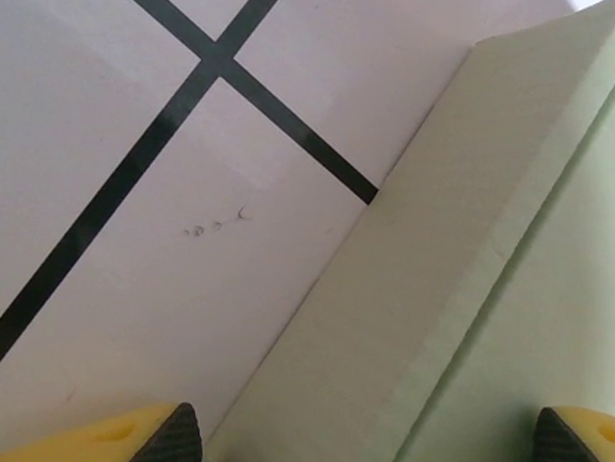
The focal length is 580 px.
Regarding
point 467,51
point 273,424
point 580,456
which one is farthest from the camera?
point 467,51

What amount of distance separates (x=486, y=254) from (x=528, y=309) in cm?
1.2

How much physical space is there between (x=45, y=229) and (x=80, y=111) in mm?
19

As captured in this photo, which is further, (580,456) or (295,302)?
(295,302)

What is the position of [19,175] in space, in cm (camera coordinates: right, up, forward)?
(-4.3, 0.8, 8.9)

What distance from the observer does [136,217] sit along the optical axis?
9.7cm

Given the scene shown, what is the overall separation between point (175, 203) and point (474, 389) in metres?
0.057

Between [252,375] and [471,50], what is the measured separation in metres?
0.082

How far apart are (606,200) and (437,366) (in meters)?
0.040

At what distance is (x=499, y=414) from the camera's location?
85mm

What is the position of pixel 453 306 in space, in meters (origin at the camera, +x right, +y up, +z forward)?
(0.021, -0.011, 0.080)

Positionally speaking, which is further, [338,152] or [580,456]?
[338,152]

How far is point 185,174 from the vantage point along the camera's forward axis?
10.0 centimetres

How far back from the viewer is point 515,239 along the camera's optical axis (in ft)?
0.273

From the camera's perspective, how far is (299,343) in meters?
0.103

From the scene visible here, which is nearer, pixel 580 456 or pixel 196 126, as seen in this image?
pixel 580 456

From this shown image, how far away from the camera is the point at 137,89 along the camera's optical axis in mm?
95

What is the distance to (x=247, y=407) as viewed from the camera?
4.07 inches

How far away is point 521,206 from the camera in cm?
8.4

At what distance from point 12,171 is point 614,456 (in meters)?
0.092

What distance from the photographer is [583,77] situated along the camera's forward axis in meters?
0.087

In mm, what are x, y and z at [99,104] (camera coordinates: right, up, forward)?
(-32, 20, 93)

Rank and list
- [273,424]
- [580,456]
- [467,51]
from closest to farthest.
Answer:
[580,456], [273,424], [467,51]
